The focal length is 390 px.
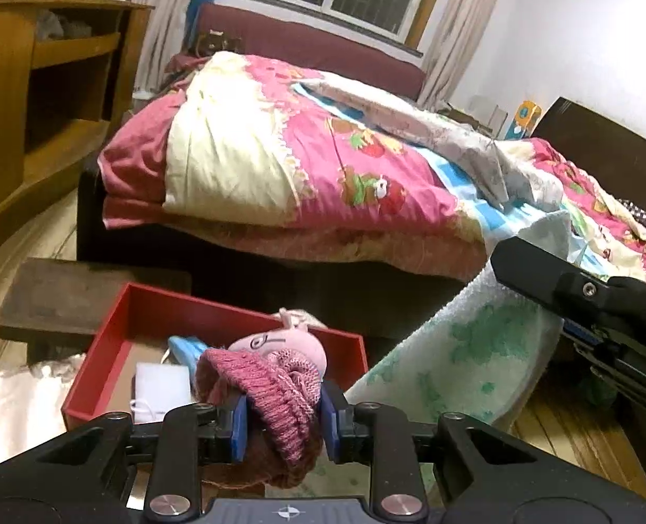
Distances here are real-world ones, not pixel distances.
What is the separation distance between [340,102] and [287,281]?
53.9 centimetres

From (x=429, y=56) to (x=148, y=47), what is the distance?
81.62 inches

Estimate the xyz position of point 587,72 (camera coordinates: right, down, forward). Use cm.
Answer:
(169.9, -124.3, 186.0)

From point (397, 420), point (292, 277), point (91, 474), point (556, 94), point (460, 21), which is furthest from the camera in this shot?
point (460, 21)

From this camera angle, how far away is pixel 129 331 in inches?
16.29

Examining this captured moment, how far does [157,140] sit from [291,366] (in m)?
0.487

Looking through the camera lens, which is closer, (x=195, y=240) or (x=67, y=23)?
(x=195, y=240)

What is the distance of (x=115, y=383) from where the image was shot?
357 millimetres

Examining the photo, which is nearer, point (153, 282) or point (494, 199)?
point (153, 282)

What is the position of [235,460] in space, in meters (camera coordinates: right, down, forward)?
(-0.022, 0.051, 0.091)

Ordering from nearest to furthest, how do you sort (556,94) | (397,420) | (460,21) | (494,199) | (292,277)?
(397,420), (292,277), (494,199), (556,94), (460,21)

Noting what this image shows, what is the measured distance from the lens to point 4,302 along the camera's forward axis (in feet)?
1.258

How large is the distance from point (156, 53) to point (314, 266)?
237.5 cm

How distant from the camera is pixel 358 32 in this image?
260.7 cm

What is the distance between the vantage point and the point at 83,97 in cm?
122.5

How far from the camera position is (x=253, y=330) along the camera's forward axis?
43.5cm

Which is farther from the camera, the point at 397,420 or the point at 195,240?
the point at 195,240

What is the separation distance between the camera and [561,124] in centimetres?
198.9

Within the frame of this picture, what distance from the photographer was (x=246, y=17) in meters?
2.285

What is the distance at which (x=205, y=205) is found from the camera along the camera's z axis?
50.6 centimetres

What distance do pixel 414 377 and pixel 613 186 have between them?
2.075 meters

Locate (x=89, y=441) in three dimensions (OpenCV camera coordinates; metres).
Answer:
(-0.054, 0.041, 0.073)
